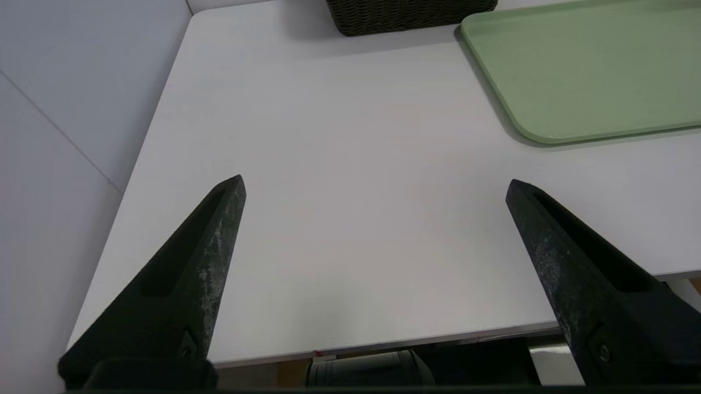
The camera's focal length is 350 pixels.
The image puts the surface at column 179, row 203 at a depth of 0.360 m.
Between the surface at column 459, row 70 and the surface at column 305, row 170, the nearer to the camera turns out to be the surface at column 305, row 170.
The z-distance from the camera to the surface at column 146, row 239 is 0.335 m.
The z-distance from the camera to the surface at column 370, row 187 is 0.350 m.
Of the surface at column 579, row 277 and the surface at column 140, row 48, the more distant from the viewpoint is the surface at column 140, row 48.
